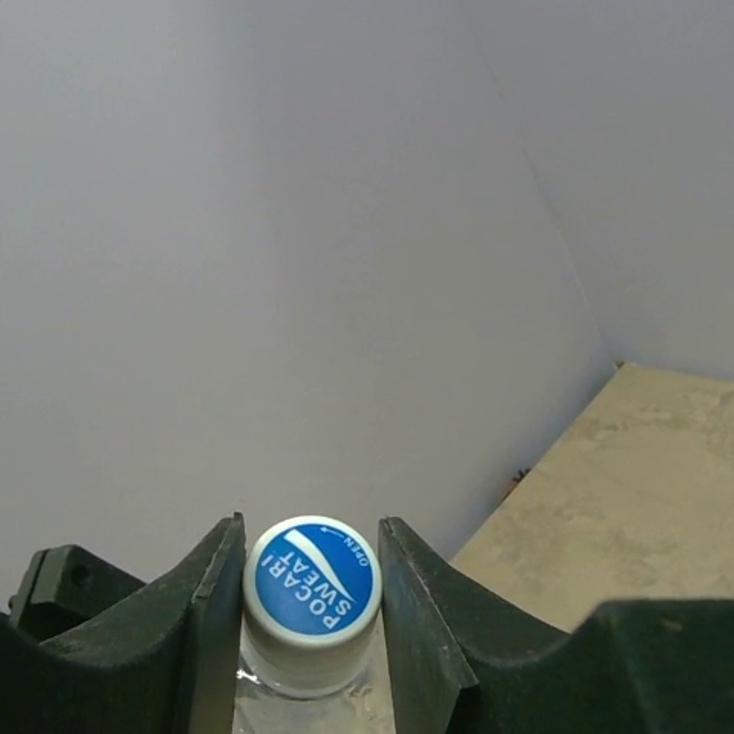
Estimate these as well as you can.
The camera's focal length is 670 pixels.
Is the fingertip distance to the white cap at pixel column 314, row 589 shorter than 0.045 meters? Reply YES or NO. YES.
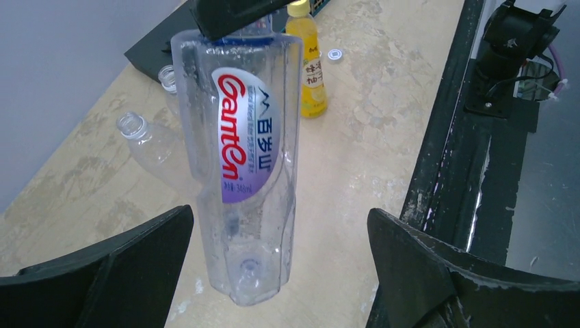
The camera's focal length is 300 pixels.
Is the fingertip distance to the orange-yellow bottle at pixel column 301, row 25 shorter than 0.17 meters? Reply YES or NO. NO.
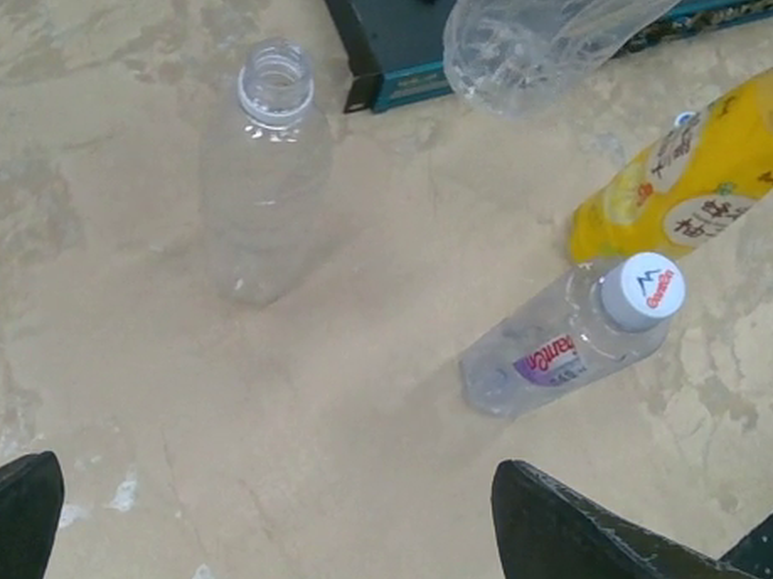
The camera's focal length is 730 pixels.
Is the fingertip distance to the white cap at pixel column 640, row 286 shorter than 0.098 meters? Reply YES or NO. NO.
